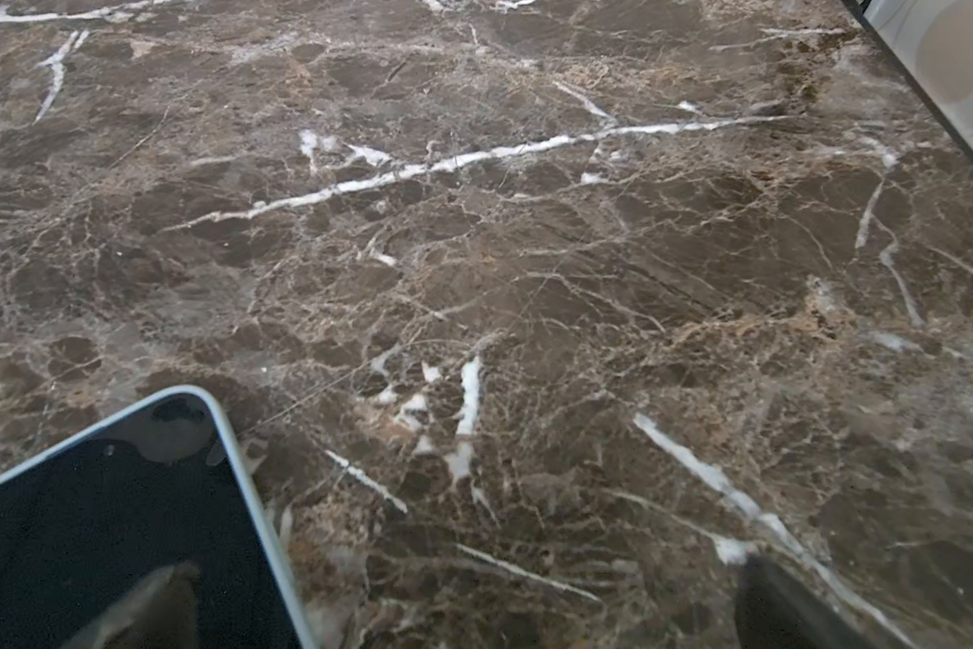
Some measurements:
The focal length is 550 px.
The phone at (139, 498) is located 10.3 cm from the end effector's fingertips.
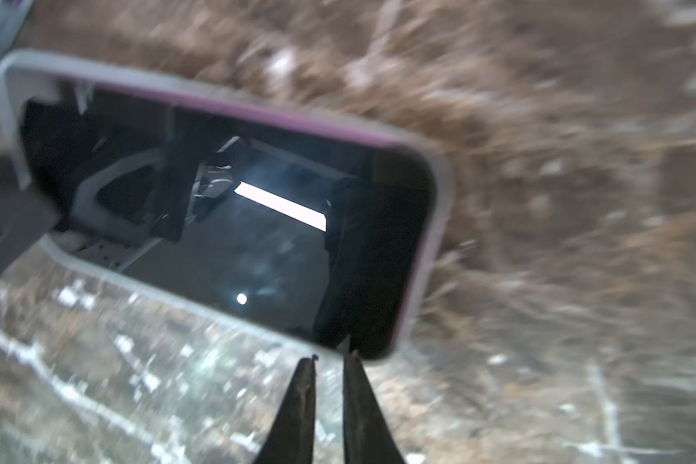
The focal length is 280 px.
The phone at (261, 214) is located 5.6 cm from the end effector's fingertips.
